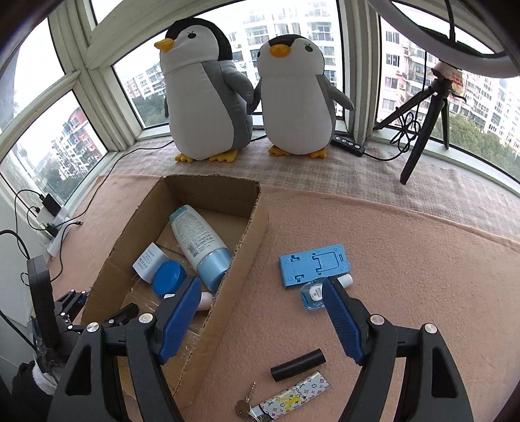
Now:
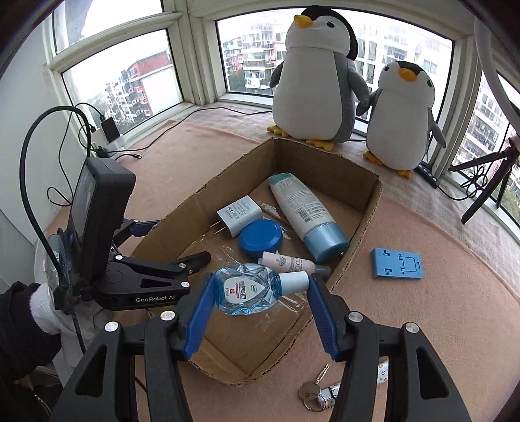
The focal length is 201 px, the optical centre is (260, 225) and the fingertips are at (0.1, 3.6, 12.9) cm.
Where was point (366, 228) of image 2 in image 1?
[236, 249]
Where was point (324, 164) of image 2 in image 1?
[208, 188]
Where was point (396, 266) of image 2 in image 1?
[309, 268]
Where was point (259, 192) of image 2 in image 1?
[165, 232]
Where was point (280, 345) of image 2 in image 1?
[201, 371]
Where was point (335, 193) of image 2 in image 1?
[234, 211]
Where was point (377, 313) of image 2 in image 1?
[295, 325]
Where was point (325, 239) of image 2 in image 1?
[215, 266]
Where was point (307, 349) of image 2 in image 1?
[230, 371]
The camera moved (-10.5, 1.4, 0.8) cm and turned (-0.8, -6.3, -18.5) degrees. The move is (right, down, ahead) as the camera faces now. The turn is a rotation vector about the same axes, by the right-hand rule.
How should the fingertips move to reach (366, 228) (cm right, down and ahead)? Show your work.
Match in image 1: (236, 249)
Lens distortion: too large to triangulate
Depth by eye: about 16.3 cm
Right of the camera: about 9.5 cm
Down from the camera: about 0.3 cm
Offset = (right, down, depth) - fingertips = (9.5, 0.3, 16.3) - (0.1, 3.6, 12.9) = (9.4, -3.3, 3.4) cm
Between the fingers? no
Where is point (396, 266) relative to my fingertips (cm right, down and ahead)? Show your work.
Match in image 1: (309, 268)
Lens distortion: too large to triangulate
Depth by eye: about 19.7 cm
Right of the camera: about 16.2 cm
Down from the camera: about 4.9 cm
Offset = (right, down, depth) - fingertips = (16.2, 4.9, 19.7) - (0.1, 3.6, 12.9) = (16.1, 1.3, 6.8) cm
Between the fingers? no
